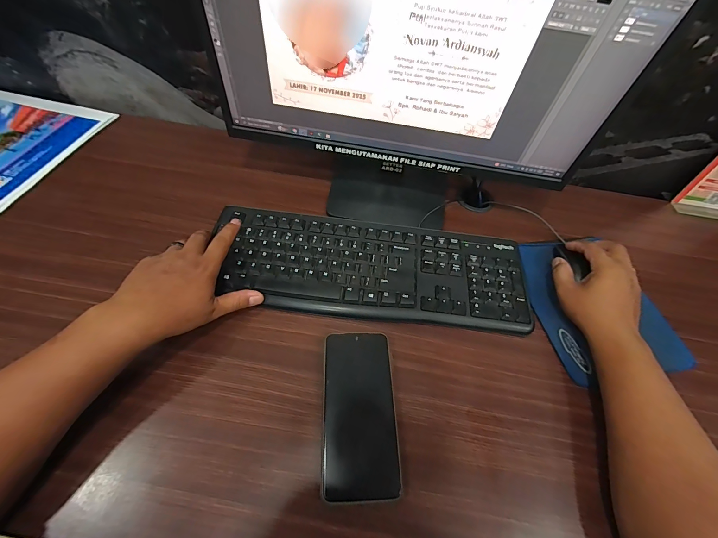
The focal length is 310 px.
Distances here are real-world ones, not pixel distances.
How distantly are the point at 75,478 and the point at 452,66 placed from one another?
0.57m

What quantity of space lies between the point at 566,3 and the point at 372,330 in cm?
38.7

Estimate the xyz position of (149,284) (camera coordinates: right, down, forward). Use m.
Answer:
(-0.211, 0.016, 0.315)

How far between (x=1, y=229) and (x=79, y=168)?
0.14 meters

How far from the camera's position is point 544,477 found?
0.32 m

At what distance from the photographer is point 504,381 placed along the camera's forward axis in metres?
0.37

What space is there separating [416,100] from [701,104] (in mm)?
445

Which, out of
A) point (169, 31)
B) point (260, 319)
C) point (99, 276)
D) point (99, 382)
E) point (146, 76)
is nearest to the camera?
point (99, 382)

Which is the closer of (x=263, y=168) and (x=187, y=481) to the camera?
(x=187, y=481)

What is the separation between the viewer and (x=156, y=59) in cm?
53.4

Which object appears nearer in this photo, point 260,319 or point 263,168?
point 260,319

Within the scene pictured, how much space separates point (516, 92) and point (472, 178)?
0.17 meters

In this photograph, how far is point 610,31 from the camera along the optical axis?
310 millimetres

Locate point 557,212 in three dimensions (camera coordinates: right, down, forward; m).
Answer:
(0.342, -0.098, 0.537)

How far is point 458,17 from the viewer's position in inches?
12.56

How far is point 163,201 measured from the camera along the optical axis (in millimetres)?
470

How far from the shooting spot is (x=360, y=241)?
0.44m

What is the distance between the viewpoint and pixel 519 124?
0.40 meters

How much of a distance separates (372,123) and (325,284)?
0.23 m

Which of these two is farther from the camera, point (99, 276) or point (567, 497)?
point (99, 276)

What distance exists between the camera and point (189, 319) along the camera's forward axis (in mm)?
324

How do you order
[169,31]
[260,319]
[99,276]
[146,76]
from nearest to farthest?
[260,319]
[99,276]
[169,31]
[146,76]

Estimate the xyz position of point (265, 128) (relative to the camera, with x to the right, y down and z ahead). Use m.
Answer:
(-0.136, -0.204, 0.451)
